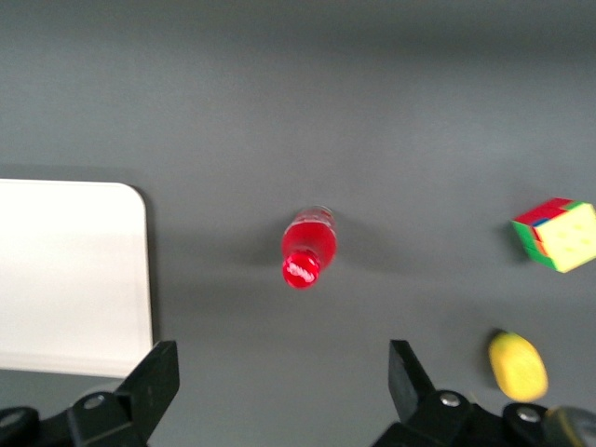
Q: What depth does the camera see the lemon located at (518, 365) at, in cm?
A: The lemon located at (518, 365) sits about 41.0 centimetres away.
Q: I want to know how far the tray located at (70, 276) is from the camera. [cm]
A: I'd say 48.6 centimetres.
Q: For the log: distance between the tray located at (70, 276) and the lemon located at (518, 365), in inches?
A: Somewhere around 22.8 inches.
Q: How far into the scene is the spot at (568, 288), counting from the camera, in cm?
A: Roughly 44.6 centimetres from the viewpoint.
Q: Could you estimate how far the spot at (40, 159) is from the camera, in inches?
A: Roughly 18.2 inches.
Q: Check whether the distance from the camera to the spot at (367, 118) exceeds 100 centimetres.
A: no
